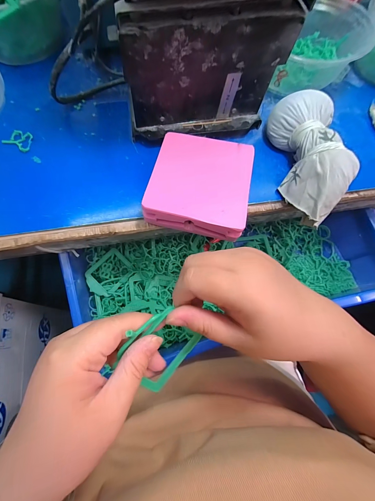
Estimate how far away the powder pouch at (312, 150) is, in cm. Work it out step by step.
Opposite edges: (282, 98), (331, 212)
Physical span ~ 12.9 cm
Span in the image = sqrt((331 - 282)**2 + (212 - 98)**2) = 124 px
Focal length ~ 230 px
Distance from the camera = focal length * physical span / span in the image = 230 * 12.9 / 124 = 23.9 cm
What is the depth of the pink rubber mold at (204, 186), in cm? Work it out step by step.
Opposite edges: (148, 182), (248, 199)
Physical span ~ 10.9 cm
Span in the image = sqrt((248 - 148)**2 + (199 - 182)**2) = 101 px
Distance from the camera = focal length * physical span / span in the image = 230 * 10.9 / 101 = 24.8 cm
